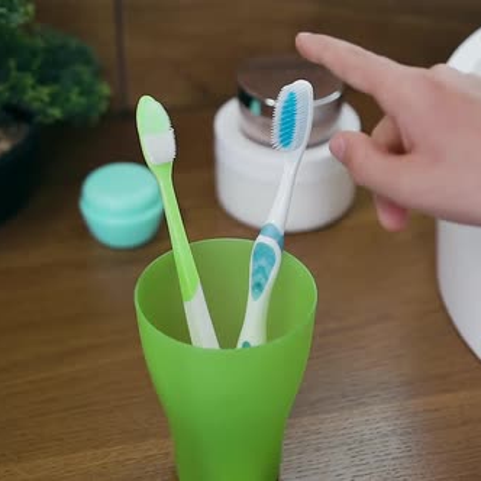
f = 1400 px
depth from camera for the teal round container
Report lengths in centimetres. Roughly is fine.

Around 81 centimeters

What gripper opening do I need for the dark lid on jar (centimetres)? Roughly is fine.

Around 6 centimeters

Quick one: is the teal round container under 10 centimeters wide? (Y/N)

Y

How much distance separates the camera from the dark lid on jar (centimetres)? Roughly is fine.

Around 82 centimeters

